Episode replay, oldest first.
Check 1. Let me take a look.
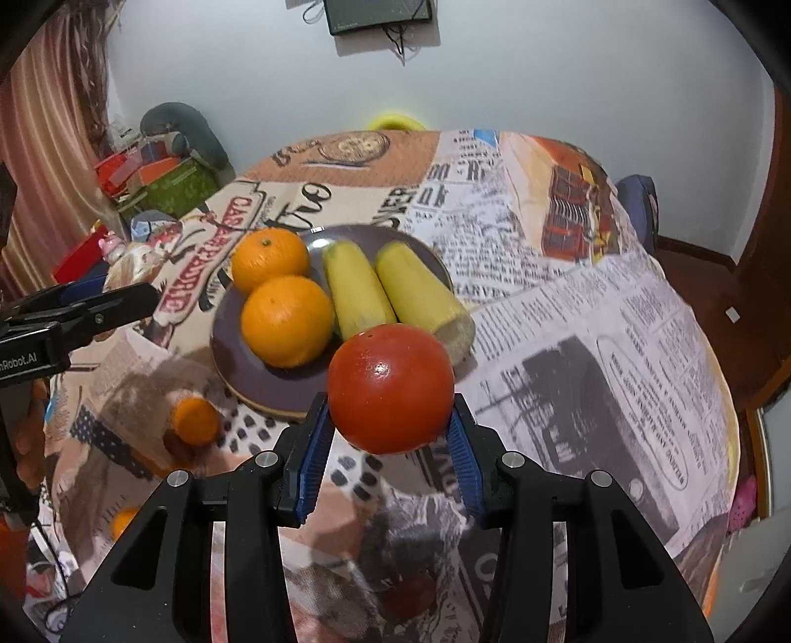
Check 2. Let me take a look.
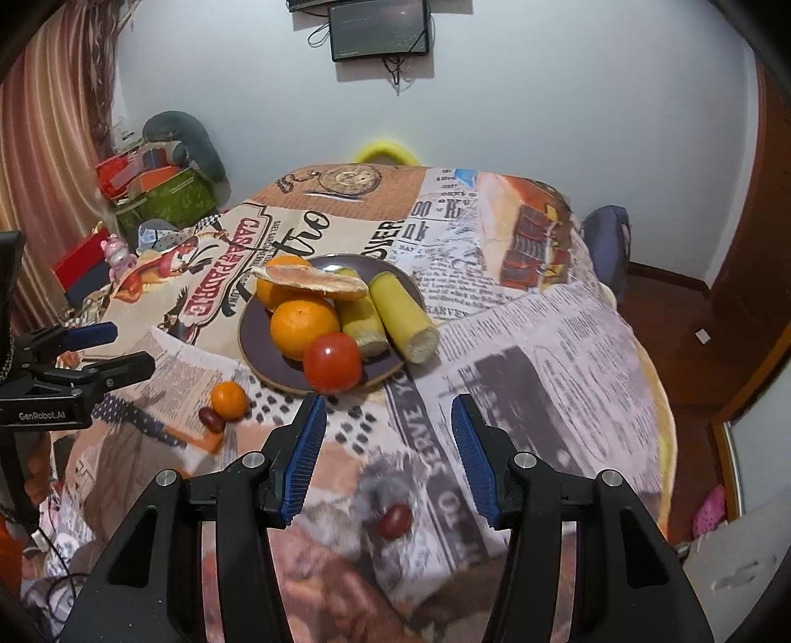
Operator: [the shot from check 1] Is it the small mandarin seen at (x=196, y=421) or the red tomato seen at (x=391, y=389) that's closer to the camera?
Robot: Closer: the red tomato
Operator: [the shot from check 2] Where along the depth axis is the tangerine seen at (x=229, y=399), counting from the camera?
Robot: About 0.233 m.
